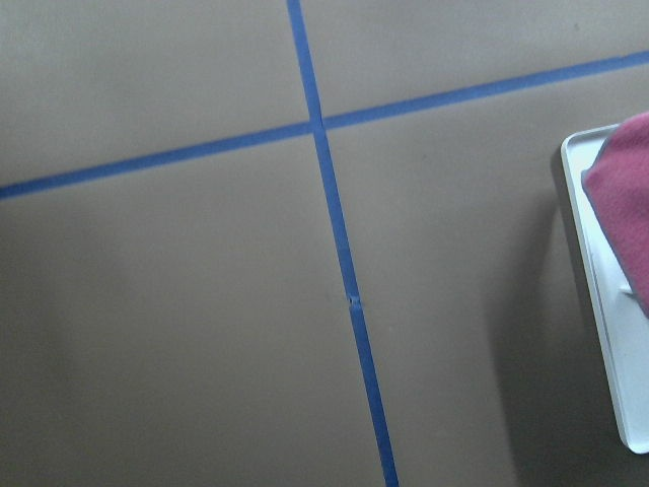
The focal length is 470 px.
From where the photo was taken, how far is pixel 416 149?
35.6 centimetres

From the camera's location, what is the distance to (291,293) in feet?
1.171

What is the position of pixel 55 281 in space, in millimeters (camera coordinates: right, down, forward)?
(-205, 27, 357)

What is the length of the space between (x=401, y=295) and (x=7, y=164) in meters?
0.315

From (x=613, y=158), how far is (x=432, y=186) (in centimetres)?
11.7

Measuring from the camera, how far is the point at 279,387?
14.07 inches

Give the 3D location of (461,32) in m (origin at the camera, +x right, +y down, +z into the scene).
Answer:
(0.103, -0.160, 0.354)

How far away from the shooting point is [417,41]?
35.5 centimetres

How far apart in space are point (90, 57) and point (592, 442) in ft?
1.574

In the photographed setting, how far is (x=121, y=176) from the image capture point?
1.171 ft

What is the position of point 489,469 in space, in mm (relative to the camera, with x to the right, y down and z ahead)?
(125, 169, 357)

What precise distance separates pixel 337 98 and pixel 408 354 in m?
0.200

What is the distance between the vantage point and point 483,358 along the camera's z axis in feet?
1.170

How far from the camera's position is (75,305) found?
35.8 cm

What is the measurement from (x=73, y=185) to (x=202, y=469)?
23.7 cm

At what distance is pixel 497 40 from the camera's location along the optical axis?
1.163ft

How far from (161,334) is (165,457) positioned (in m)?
0.094

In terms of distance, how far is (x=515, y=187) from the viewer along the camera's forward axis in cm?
35.6
